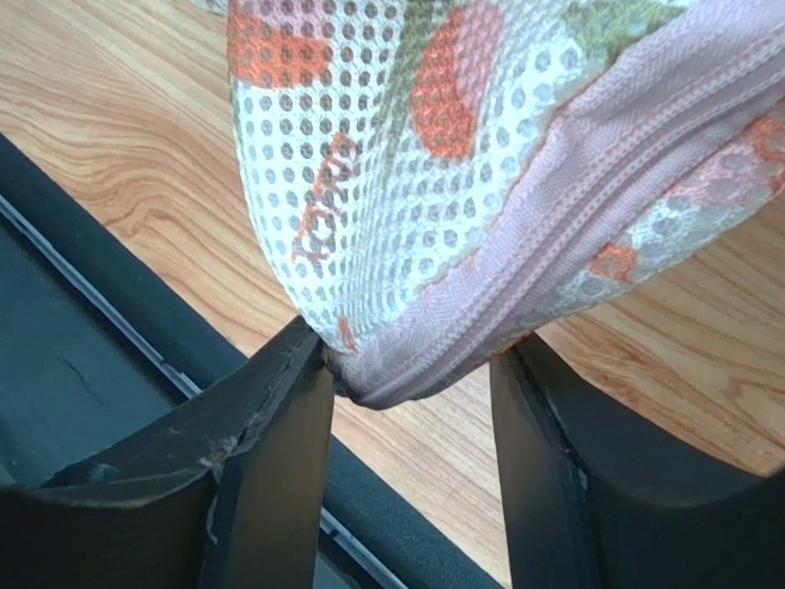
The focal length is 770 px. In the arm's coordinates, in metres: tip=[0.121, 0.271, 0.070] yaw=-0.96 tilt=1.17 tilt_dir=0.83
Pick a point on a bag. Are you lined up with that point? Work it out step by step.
Bag: at (516, 132)
Where the gripper would land if lowered straight down: (519, 364)
Gap right in the picture ≈ 0.038 m
Gap up in the picture ≈ 0.020 m
Picture right, in the arm's axes = (cos(yaw), sin(yaw)) = (cos(-0.96), sin(-0.96)) = (0.574, -0.819)
Picture up, in the arm's axes = (-sin(yaw), cos(yaw)) = (0.819, 0.574)
Move = gap right × picture right + gap up × picture up = 0.038 × (0.574, -0.819) + 0.020 × (0.819, 0.574) = (0.038, -0.020) m
Goal = tip + move = (0.121, 0.271) + (0.038, -0.020) = (0.159, 0.251) m
Length of the move = √(0.038² + (-0.020)²) = 0.043 m
Lined up (within 0.02 m)? 0.043 ≥ 0.02, so no
